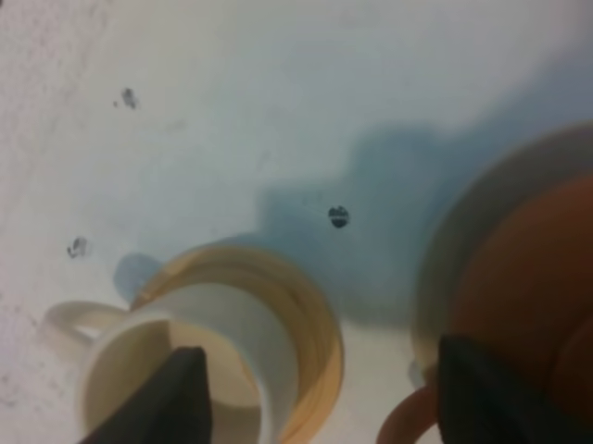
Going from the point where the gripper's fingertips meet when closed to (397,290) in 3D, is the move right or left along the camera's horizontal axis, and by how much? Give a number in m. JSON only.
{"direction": "right", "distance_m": 0.028}

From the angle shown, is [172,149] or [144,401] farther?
[172,149]

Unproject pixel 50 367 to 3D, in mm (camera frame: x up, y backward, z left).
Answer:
(-51, -199, 87)

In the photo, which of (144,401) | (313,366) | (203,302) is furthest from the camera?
(313,366)

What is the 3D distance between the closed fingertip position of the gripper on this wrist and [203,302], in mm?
45

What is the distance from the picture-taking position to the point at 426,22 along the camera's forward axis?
0.166m

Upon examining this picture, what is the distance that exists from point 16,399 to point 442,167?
0.168 m

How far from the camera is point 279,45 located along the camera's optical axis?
17.4cm

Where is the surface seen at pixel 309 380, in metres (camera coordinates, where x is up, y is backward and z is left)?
(-0.049, -0.177, -0.004)

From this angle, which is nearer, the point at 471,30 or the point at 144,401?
the point at 144,401

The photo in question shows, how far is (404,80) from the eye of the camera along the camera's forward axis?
0.168 metres

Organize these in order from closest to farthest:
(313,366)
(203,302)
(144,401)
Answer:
(144,401) < (203,302) < (313,366)

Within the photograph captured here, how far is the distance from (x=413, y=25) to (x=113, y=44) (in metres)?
0.095

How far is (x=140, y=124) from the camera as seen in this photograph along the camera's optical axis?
7.27 inches

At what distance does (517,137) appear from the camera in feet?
0.539

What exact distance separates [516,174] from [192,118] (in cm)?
10.1

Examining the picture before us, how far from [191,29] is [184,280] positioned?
0.263ft

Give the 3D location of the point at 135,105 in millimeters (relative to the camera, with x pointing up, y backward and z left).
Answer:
(38, -184, 53)

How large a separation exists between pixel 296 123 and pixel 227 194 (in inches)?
1.25

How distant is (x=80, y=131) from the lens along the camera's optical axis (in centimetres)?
18.9

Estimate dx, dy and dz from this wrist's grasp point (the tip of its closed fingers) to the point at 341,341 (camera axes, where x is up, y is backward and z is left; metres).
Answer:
(-0.008, -0.058, -0.011)

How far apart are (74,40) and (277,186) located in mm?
82

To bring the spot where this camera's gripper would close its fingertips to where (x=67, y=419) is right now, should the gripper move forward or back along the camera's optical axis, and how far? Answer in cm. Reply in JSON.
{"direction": "back", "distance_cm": 3.1}

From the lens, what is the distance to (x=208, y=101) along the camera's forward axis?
180 millimetres

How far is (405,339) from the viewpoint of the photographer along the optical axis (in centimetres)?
17.6

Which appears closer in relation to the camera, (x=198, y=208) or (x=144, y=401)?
(x=144, y=401)

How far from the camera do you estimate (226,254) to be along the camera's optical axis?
0.182m
